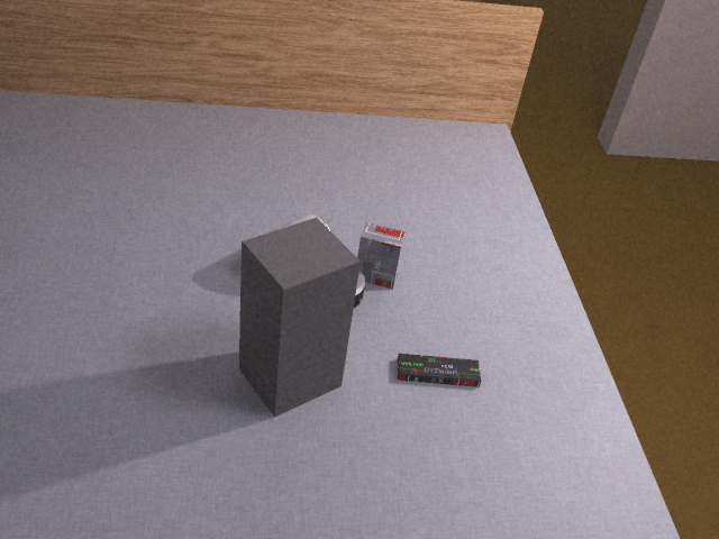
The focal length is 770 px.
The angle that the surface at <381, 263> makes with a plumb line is 0 degrees.
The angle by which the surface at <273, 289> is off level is 89 degrees.
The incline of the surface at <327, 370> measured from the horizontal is 90 degrees.
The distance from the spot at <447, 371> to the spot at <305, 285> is 11.4 inches.
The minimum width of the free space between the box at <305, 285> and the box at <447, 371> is 3.0 inches.
